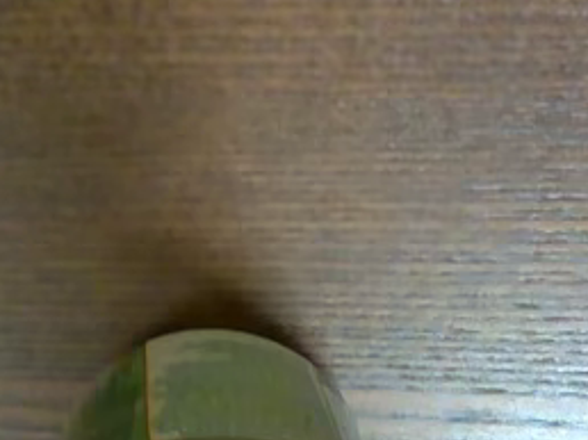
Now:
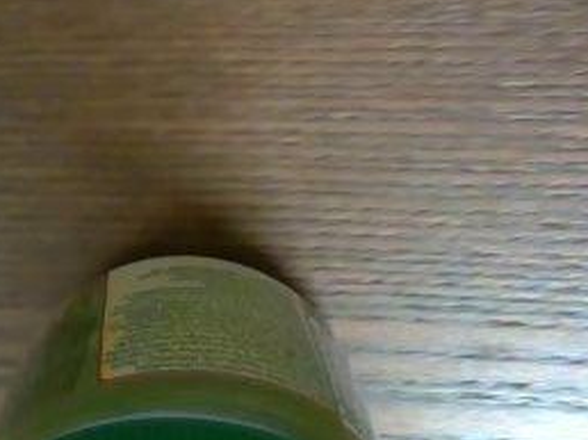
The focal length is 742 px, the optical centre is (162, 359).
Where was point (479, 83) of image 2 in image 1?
[456, 188]
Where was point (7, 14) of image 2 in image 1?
[52, 135]
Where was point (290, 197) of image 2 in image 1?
[295, 284]
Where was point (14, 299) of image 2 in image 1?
[53, 373]
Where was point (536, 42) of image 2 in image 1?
[503, 154]
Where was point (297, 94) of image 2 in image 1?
[299, 198]
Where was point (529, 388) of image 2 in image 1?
out of view
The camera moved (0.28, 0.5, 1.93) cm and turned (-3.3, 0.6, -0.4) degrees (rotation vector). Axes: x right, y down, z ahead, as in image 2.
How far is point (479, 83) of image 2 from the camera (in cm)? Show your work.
In image 1: (456, 188)
Lens distortion: small
Corrected for the turn = (456, 188) rotated by (3.3, -0.6, 0.4) degrees = (453, 145)
Parallax in y = 145 - 83 = 62 px
Pixels from centre = 145 - 359 = -214 px
Depth = (focal length * move down - pixels from centre * move ahead) / parallax = (742 * 0.5 - (-214) * 1.93) / 62 = (371 - (-413.02)) / 62 = 784.02 / 62 = 12.6 cm
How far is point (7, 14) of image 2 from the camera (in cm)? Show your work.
In image 1: (52, 135)
Lens distortion: small
Corrected for the turn = (52, 135) rotated by (3.3, -0.6, 0.4) degrees = (44, 86)
Parallax in y = 86 - 14 = 72 px
Pixels from centre = 86 - 359 = -273 px
Depth = (focal length * move down - pixels from centre * move ahead) / parallax = (742 * 0.5 - (-273) * 1.93) / 72 = (371 - (-526.89)) / 72 = 897.89 / 72 = 12.5 cm
